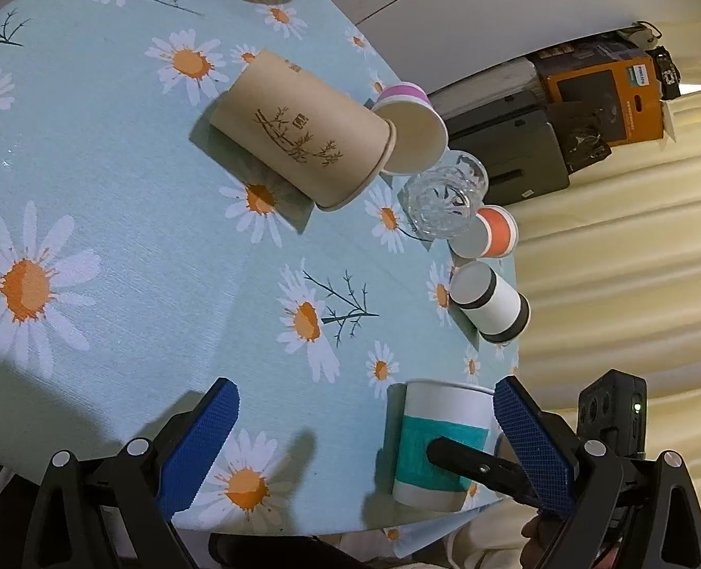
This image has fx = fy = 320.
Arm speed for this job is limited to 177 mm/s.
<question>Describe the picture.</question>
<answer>An open gripper with blue pads is over a light blue daisy-patterned tablecloth with several paper cups and clear glassware on it, beside boxes and a cream curtain.</answer>
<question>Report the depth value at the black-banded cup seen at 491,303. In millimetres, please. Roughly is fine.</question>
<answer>313 mm.</answer>
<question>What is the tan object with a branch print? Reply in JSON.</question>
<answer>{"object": "paper cup"}</answer>
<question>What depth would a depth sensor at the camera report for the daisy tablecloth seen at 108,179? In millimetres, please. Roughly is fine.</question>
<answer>107 mm.</answer>
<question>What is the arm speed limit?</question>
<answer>177 mm/s</answer>
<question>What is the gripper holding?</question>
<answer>Nothing is held between its open jaws.</answer>
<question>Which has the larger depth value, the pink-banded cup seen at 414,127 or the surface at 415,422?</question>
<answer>The pink-banded cup seen at 414,127.</answer>
